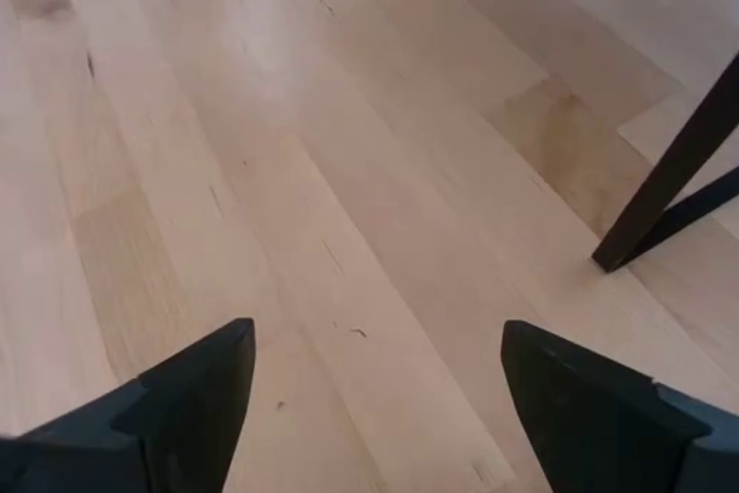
<question>How far forward must the end effector still travel before its fingertips come level with the shelf leg located at (701, 144)? Round it.</question>
<answer>Roughly 4 cm.</answer>
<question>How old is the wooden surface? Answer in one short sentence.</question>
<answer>I can't tell its age from the photo.</answer>
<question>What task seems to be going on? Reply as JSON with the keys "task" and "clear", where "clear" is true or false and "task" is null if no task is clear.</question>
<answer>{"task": null, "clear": false}</answer>
<question>side-to-side offset of the shelf leg located at (701, 144) from fingertips
Round it.</question>
<answer>For the shelf leg located at (701, 144): 9 cm to the right.</answer>
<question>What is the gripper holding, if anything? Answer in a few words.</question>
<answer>Nothing</answer>
